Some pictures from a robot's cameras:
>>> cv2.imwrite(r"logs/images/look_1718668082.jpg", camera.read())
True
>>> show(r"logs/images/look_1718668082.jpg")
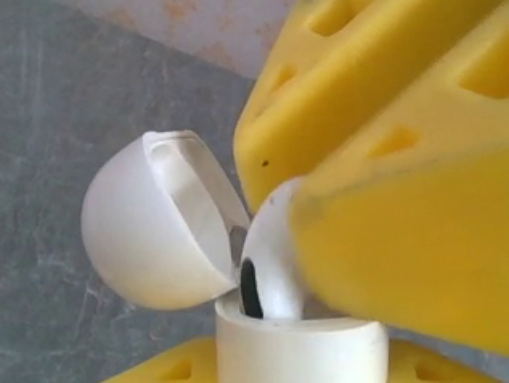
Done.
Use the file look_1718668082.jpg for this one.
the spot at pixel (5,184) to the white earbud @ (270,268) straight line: 0.500 m
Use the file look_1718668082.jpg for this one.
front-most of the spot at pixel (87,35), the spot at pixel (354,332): The spot at pixel (354,332)
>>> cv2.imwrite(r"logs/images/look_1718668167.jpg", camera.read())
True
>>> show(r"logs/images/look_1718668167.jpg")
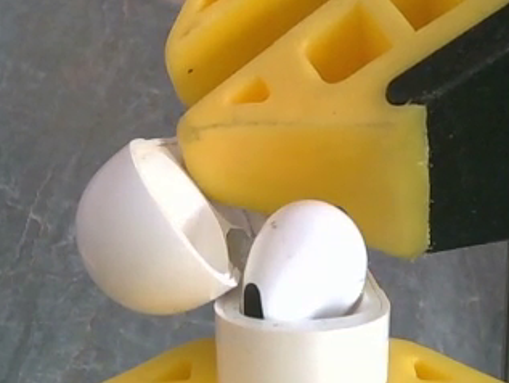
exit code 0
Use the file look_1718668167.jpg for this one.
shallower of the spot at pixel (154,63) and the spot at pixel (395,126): The spot at pixel (395,126)
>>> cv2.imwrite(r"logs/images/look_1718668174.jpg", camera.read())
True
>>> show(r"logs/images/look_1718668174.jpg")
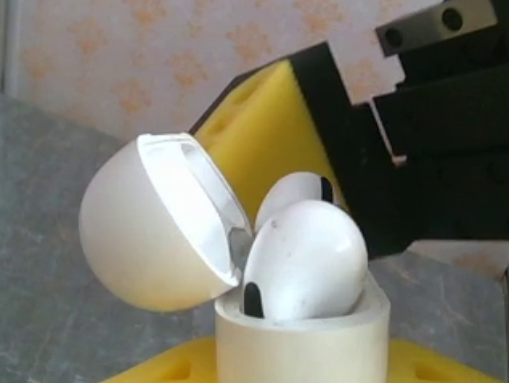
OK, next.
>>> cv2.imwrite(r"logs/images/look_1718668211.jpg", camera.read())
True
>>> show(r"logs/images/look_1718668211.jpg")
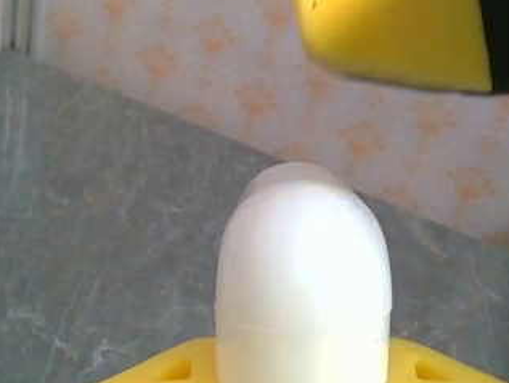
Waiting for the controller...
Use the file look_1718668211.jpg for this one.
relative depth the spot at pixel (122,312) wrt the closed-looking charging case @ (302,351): 0.439 m
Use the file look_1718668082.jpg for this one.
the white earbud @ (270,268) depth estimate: 0.073 m
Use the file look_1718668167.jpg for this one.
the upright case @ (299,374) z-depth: 0.068 m
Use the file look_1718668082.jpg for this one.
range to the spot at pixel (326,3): 0.097 m
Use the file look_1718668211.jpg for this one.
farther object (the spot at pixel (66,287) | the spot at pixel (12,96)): The spot at pixel (12,96)
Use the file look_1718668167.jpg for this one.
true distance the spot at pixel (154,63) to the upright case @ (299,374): 0.599 m
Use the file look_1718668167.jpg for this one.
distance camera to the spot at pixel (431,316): 0.505 m
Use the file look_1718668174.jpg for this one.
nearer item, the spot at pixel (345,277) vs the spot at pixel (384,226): The spot at pixel (345,277)
